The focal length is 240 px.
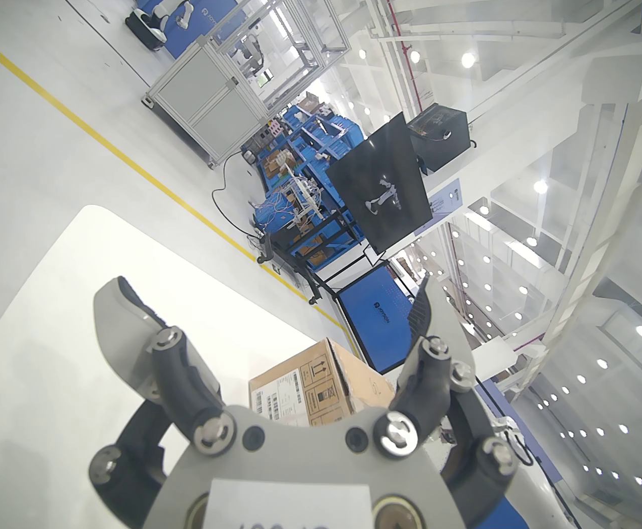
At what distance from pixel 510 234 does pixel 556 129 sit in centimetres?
227.3

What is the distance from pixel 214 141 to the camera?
274.8 cm

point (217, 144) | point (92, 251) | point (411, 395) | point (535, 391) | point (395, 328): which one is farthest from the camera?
point (535, 391)

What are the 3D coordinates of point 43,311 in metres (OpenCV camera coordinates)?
(-0.270, 0.045, 0.201)

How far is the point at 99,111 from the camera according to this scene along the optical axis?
149.3cm

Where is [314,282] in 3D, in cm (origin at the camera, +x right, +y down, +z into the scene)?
(-9.3, 23.5, 321.6)

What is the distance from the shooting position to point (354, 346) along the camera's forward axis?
3.52 metres

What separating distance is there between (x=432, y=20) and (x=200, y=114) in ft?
13.38

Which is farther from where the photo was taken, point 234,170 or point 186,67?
point 234,170

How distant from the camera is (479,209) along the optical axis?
16.353 ft

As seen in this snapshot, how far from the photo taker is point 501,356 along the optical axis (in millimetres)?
5492

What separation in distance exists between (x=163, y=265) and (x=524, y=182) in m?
5.34

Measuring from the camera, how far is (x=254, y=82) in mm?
2817

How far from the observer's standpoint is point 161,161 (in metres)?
1.88

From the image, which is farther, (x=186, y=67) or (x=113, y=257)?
(x=186, y=67)

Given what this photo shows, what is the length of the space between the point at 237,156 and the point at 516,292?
6.60 metres

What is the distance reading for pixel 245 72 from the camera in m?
2.57

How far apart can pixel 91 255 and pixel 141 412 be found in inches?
12.35

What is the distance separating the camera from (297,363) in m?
0.37

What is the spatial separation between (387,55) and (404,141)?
3434 mm

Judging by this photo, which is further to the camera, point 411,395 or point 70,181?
point 70,181

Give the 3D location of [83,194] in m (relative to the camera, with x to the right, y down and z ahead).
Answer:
(-1.144, -0.341, 1.047)

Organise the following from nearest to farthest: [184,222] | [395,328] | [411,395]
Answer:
[411,395]
[184,222]
[395,328]
